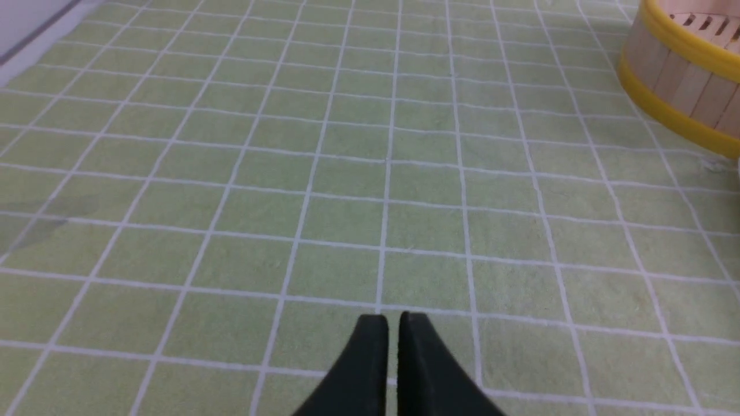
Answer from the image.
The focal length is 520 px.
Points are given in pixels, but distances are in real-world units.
<question>What's the straight distance from the spot at (724,141) over to the spot at (520,113)?</question>
<answer>~0.144 m</answer>
<question>Measure the straight-line distance from the spot at (269,177) to the spot at (420,343).</question>
<answer>~0.249 m</answer>
<question>depth from camera for the spot at (724,141)</question>
<answer>~0.377 m</answer>
<question>I'd like the distance from the camera to the spot at (269,177).</question>
<answer>~0.331 m</answer>
<question>Which is the more distant of the spot at (70,266) and the spot at (520,113)?</question>
<answer>The spot at (520,113)</answer>
<question>distance camera the spot at (420,343)</question>
<answer>~0.098 m</answer>
<question>what depth is the spot at (647,60) at</question>
<answer>~0.412 m</answer>
<question>Find the distance between the spot at (282,111) and the spot at (647,60).</question>
<answer>~0.287 m</answer>
